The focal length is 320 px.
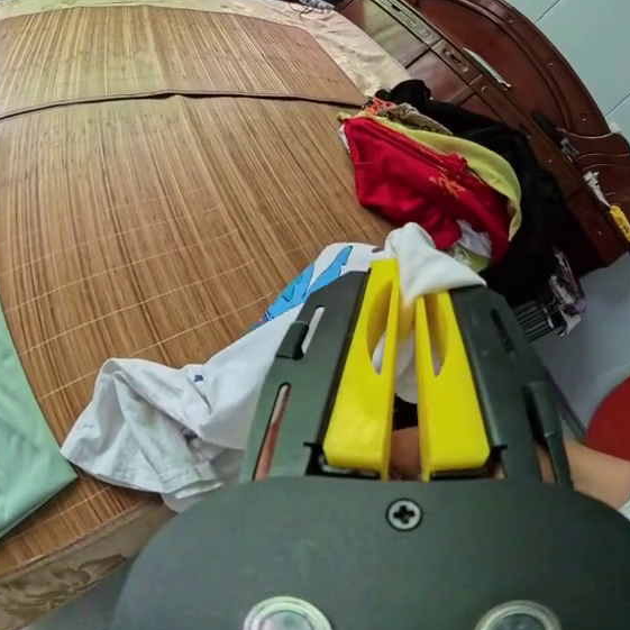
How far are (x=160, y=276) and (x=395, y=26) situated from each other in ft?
6.29

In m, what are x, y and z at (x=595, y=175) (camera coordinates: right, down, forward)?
(1.324, -0.653, 1.001)

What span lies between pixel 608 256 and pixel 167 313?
1.74 m

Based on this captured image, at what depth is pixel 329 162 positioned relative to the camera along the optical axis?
2.925 feet

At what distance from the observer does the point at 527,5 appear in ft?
2.88

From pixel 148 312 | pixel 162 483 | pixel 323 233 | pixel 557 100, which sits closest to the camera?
pixel 162 483

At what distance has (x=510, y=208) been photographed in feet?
2.81

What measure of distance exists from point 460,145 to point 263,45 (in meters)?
0.97

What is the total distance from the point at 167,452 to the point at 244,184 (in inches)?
23.15

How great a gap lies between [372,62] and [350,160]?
96.4cm

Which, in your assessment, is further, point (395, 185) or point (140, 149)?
point (395, 185)

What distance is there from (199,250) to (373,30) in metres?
1.87

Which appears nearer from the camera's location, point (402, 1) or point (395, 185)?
point (395, 185)

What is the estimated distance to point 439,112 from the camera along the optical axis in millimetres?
917

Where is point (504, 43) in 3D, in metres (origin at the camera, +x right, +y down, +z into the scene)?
(0.932, -1.468, 1.066)

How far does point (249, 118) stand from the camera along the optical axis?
834 millimetres

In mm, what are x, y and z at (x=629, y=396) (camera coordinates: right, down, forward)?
(1818, 601, 1240)

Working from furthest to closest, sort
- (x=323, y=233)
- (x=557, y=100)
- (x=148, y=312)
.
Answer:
(x=557, y=100) > (x=323, y=233) > (x=148, y=312)

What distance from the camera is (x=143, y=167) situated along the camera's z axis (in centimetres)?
63.3

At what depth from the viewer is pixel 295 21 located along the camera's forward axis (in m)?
1.32

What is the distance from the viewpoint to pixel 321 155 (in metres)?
0.89

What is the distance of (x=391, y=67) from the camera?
1.34 meters
